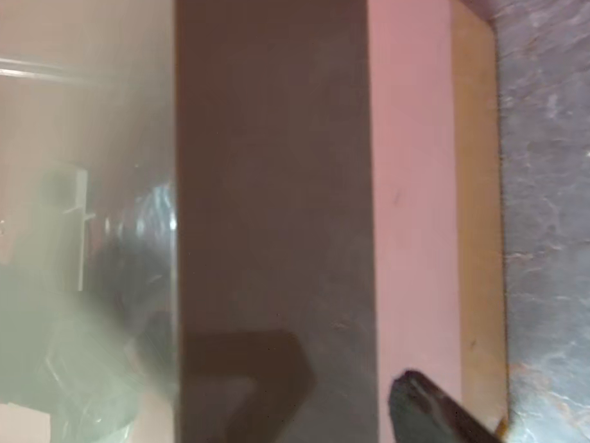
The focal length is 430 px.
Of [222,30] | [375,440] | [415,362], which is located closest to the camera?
[222,30]

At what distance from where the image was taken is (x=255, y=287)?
3.45 inches

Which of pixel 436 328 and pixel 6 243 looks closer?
pixel 6 243

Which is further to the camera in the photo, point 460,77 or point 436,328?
point 460,77

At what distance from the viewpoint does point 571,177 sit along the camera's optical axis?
0.23 meters

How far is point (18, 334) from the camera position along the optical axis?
4.79 inches

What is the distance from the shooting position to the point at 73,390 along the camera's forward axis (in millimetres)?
101

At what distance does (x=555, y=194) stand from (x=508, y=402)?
0.10 meters

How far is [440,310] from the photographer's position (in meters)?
0.17

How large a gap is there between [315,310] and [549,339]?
0.595 feet

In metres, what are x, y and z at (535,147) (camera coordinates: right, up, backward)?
(0.108, 0.035, -0.240)

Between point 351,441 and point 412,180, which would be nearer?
point 351,441

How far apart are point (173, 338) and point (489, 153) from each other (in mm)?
195

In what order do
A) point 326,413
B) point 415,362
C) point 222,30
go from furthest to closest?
point 415,362 > point 326,413 > point 222,30

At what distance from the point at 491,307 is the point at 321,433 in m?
0.14

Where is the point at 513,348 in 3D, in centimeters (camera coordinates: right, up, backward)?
(9.9, -5.4, -25.7)

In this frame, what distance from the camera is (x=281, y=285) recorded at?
0.311 feet

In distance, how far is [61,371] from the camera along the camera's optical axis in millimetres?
105

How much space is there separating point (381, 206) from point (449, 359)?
0.08 metres

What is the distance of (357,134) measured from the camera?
120mm

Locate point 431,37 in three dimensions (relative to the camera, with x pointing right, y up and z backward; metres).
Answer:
(0.046, 0.062, -0.165)

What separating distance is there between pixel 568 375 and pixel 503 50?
143mm

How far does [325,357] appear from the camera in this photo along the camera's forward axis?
111mm
